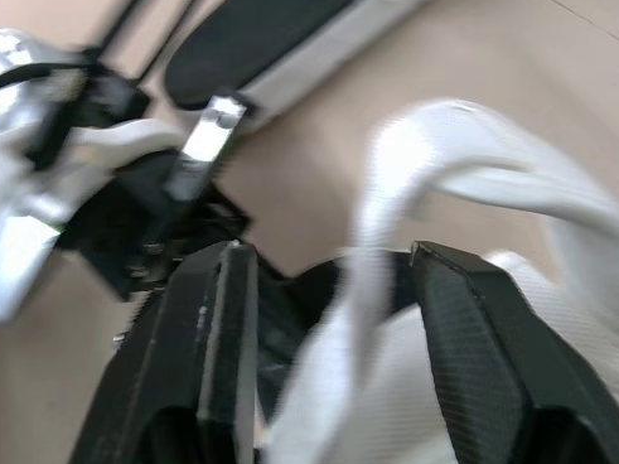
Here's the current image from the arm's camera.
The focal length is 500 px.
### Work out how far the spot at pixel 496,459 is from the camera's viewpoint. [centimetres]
6.7 cm

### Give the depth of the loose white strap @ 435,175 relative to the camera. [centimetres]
8.9 cm

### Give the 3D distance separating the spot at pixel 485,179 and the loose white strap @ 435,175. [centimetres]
0.9 cm

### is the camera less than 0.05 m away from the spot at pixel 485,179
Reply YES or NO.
NO

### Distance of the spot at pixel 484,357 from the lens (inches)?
2.7 in

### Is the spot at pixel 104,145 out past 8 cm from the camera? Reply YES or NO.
YES

